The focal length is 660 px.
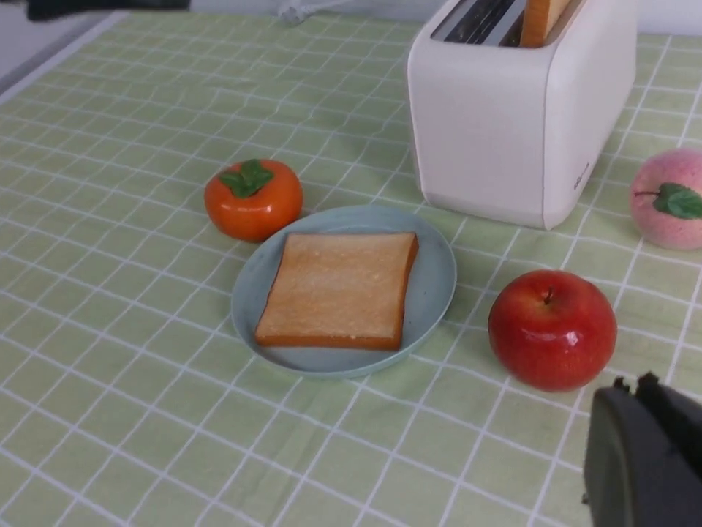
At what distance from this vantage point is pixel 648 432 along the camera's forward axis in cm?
9.1

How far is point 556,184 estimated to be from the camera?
19.52 inches

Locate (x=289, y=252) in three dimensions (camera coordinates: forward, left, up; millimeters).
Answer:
(581, 54, 9)

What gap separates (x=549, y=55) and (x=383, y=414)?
269 mm

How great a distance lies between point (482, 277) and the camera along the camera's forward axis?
0.53 m

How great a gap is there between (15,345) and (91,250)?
12.0cm

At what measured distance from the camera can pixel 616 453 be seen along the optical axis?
89 millimetres

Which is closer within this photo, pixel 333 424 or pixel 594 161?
pixel 333 424

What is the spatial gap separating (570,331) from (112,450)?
13.34 inches

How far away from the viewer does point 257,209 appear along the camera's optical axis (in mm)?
588

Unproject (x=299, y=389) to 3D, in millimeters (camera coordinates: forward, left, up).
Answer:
(498, 39, -95)

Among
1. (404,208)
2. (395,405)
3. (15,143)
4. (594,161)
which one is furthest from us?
(15,143)

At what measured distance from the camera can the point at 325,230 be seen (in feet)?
1.98

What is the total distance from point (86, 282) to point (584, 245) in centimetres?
45.5

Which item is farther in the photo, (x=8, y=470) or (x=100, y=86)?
(x=100, y=86)

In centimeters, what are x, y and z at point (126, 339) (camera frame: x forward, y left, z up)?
(57.8, 19.2, -6.5)

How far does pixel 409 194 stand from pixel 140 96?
0.46 meters

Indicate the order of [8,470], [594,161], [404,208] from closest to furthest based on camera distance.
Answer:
[8,470], [594,161], [404,208]

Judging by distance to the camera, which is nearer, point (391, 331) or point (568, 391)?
point (568, 391)

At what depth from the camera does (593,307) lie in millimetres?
407

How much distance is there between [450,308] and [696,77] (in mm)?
376

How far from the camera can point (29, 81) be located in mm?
1012

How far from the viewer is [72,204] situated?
2.449 feet
